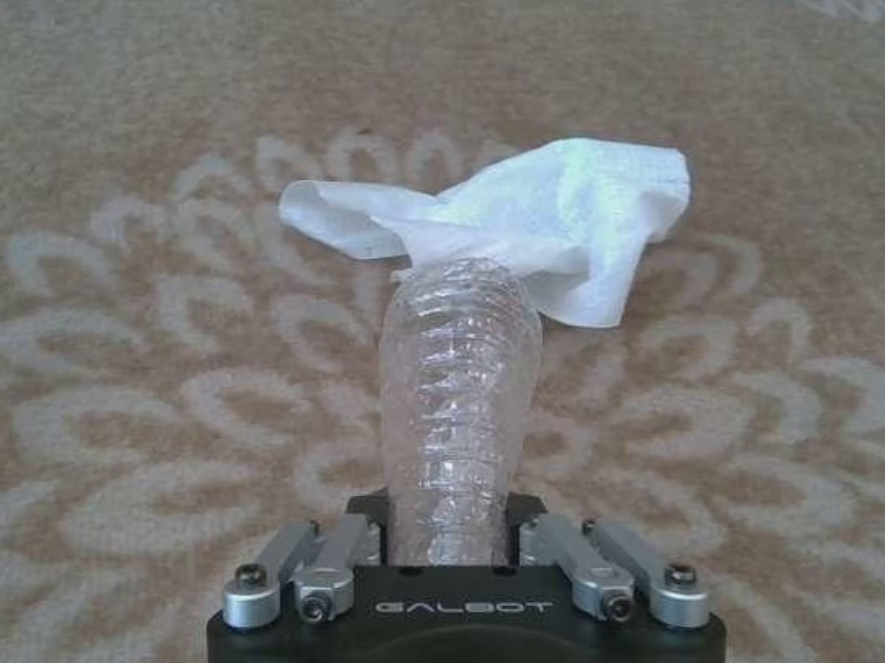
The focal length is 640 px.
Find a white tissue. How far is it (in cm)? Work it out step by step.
Location: (566, 211)
Edge pixels: (283, 194), (655, 241)
Span in pixels = √((655 - 283)² + (241 - 194)²) = 375 px
Physical span ≈ 17.1 cm
Distance from the camera = focal length × physical span / span in pixels = 640 × 17.1 / 375 = 29.2 cm
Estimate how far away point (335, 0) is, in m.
0.47
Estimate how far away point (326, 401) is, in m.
0.27
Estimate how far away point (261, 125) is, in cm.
37.2
